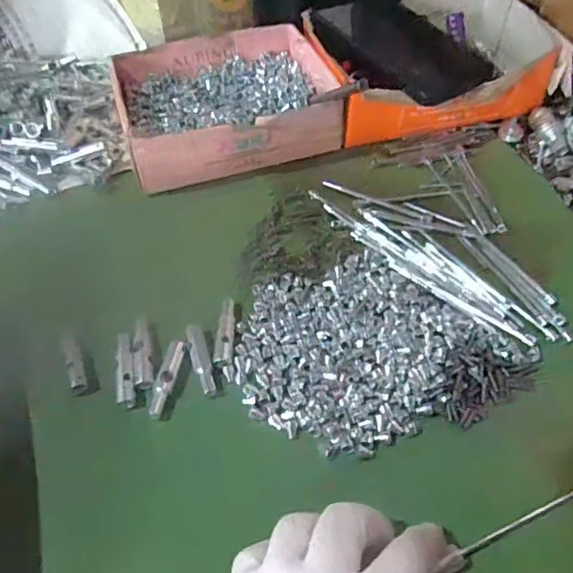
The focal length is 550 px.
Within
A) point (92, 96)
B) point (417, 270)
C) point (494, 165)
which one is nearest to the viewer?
point (417, 270)

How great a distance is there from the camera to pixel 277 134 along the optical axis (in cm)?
43.9

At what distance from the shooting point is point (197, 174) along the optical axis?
44.2 centimetres

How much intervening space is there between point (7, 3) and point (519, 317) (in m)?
0.575

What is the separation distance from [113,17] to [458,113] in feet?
1.172

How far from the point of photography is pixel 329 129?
0.458m

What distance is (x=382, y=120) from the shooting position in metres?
0.458

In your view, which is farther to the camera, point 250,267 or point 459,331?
point 250,267

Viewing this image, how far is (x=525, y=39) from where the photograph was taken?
51.0 centimetres

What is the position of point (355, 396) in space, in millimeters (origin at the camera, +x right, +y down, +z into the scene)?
(42, 67, 335)

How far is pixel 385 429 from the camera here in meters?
0.322

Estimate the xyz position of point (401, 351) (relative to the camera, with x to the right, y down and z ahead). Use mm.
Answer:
(73, 42, 351)

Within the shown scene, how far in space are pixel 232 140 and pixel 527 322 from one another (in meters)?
0.253

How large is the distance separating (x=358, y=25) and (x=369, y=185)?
28.9 centimetres

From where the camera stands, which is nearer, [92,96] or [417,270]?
[417,270]

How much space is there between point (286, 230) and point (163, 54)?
0.724 feet

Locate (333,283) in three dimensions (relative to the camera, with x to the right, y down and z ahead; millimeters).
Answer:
(33, -2, 387)

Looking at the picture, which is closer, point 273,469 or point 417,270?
point 417,270

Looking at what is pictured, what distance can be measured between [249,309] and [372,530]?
0.561ft

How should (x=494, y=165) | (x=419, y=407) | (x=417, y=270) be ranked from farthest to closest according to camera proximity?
1. (x=494, y=165)
2. (x=417, y=270)
3. (x=419, y=407)

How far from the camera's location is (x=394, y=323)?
0.365 meters

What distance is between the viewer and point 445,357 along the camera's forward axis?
0.348 metres

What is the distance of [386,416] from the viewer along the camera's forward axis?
32.7cm
